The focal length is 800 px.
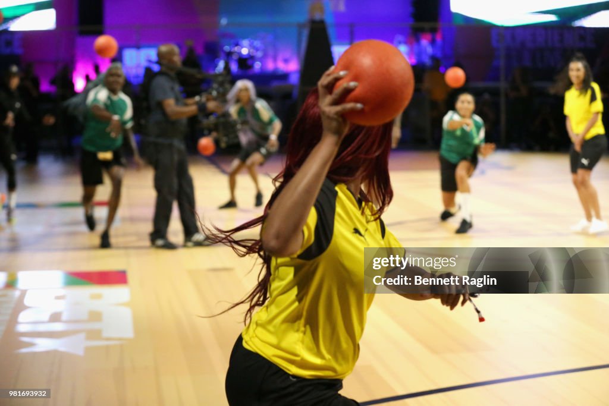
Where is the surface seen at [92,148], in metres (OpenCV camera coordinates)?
(-2.22, -0.57, 8.35)

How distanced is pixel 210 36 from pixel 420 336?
50.0ft

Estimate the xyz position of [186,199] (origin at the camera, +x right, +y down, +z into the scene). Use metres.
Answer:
(-1.19, -0.04, 8.05)

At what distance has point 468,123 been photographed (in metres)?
8.70

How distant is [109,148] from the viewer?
834 centimetres

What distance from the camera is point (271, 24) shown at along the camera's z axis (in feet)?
52.2

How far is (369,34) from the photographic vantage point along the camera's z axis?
2019cm

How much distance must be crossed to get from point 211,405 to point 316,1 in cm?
1524

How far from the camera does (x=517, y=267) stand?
617 centimetres

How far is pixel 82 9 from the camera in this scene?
19359 millimetres

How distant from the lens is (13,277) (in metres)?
6.92

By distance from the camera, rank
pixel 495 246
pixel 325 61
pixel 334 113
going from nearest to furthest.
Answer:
pixel 334 113
pixel 495 246
pixel 325 61

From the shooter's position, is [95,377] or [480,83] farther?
[480,83]

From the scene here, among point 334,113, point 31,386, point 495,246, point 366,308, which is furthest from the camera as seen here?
point 495,246

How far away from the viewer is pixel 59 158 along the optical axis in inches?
658

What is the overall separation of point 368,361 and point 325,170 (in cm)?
322

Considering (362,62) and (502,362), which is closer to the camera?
(362,62)

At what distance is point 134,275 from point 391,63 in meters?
5.54

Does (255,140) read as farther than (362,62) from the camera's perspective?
Yes

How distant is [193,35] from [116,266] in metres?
13.0

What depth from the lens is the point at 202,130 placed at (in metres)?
16.8

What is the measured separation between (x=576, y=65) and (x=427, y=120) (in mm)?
9650

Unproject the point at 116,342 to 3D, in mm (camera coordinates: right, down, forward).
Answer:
(-1215, 905, 5160)
